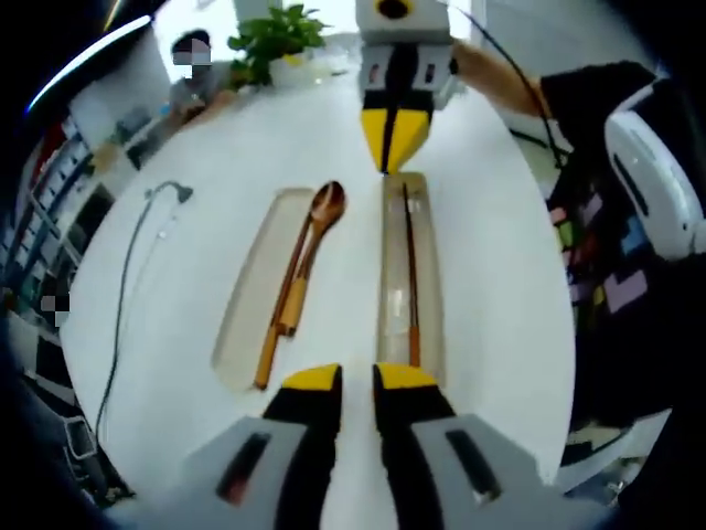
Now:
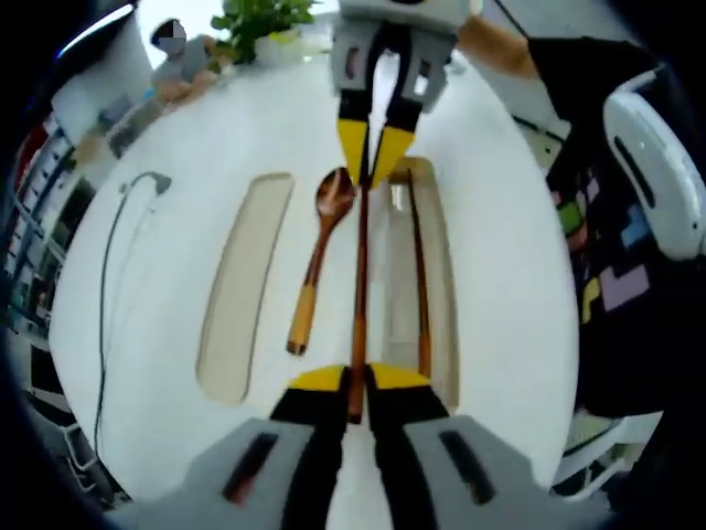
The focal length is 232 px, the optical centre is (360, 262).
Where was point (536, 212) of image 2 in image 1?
[530, 220]
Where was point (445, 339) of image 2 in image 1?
[431, 335]
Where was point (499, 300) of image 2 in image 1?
[487, 301]
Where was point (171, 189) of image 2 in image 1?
[192, 199]
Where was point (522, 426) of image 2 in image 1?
[511, 427]
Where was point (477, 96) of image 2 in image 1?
[479, 113]
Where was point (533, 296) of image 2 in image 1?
[523, 298]
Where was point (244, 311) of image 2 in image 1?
[252, 305]
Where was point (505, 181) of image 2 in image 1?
[500, 192]
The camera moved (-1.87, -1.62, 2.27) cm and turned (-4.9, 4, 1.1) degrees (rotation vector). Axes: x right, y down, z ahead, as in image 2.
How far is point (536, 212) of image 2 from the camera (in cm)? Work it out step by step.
In image 1: (530, 220)
Lens distortion: too large to triangulate
Depth: about 21.9 cm
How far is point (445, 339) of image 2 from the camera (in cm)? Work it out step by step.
In image 1: (431, 335)
Lens distortion: too large to triangulate
Depth: about 16.4 cm
